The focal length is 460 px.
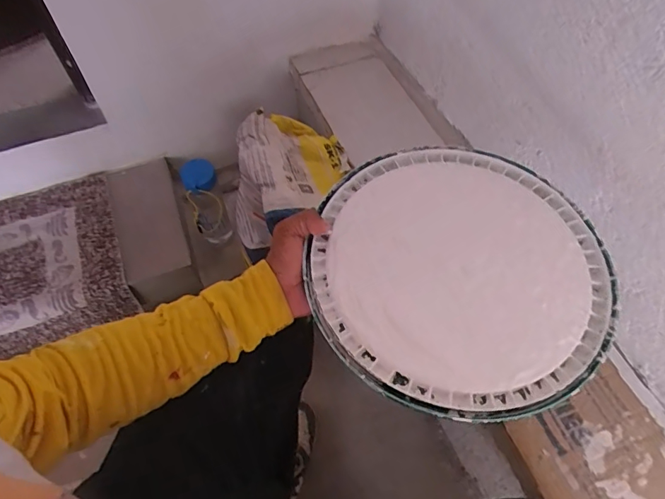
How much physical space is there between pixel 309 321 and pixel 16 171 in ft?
2.662

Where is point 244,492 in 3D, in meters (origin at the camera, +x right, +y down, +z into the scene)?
(-0.085, 0.236, 0.439)

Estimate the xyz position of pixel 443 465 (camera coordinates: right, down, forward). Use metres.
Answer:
(0.199, 0.391, 0.846)

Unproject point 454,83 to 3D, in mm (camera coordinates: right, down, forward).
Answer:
(218, -299, 841)

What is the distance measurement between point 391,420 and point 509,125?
554mm

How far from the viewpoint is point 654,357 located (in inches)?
23.39

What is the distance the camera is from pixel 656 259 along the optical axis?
0.543m

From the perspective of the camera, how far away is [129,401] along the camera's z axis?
406 mm

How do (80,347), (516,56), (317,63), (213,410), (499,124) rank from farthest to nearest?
(317,63) → (499,124) → (516,56) → (213,410) → (80,347)

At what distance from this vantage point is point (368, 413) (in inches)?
34.10

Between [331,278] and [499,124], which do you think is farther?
[499,124]

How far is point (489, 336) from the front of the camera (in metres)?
0.439

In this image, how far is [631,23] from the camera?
0.483 meters

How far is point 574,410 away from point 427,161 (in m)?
0.359

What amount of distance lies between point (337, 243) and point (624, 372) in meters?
0.425

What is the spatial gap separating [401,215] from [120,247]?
0.632m

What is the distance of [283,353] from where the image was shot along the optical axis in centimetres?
50.7

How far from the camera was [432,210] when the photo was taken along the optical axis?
1.702 ft

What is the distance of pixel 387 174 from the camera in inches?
21.56

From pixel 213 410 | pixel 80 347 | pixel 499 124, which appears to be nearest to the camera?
pixel 80 347

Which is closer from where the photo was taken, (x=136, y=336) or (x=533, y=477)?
(x=136, y=336)

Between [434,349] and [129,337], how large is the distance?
0.926ft

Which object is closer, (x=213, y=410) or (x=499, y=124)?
(x=213, y=410)
